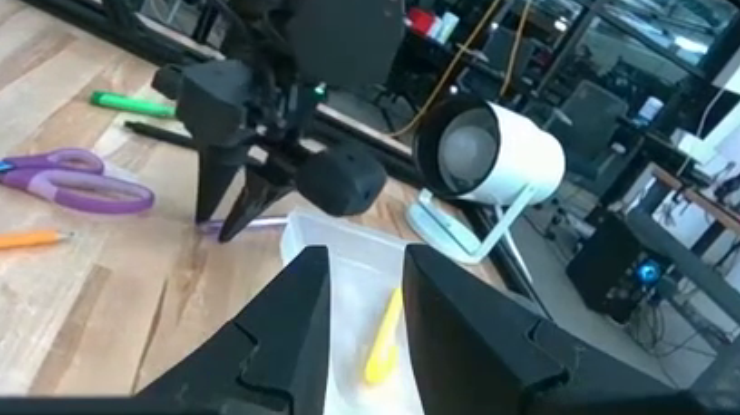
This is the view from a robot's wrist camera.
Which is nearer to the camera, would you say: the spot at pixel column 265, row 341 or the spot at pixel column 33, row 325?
The spot at pixel column 265, row 341
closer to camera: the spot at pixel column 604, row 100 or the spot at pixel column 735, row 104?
The spot at pixel column 735, row 104
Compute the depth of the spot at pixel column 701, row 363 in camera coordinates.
Approx. 3.40 m
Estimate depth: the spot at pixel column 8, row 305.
Approx. 0.29 m
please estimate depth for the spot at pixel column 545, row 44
Approx. 4.49 m
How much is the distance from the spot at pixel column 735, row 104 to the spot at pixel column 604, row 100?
Approx. 0.98 m
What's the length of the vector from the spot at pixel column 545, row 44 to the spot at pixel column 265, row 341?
Approx. 4.78 m
